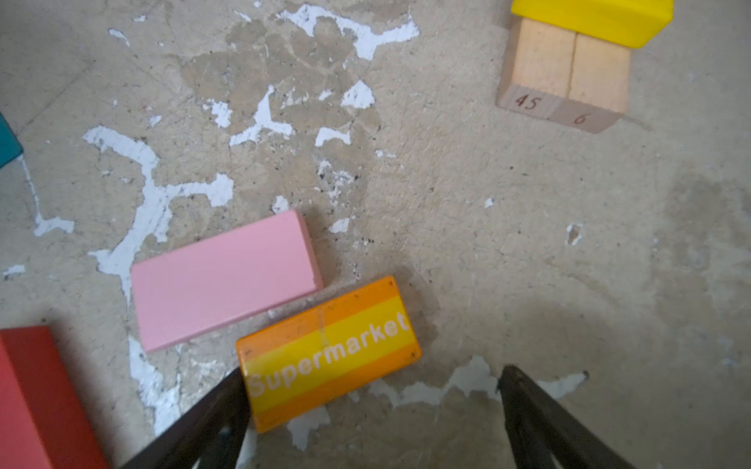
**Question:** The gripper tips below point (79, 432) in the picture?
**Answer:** No.

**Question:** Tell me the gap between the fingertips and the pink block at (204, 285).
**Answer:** Around 6.7 centimeters, I'd say.

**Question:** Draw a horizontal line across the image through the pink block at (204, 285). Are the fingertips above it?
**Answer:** No.

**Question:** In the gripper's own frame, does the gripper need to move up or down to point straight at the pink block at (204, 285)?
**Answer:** It's up.

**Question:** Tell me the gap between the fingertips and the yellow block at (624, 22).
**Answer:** Around 16.6 centimeters, I'd say.

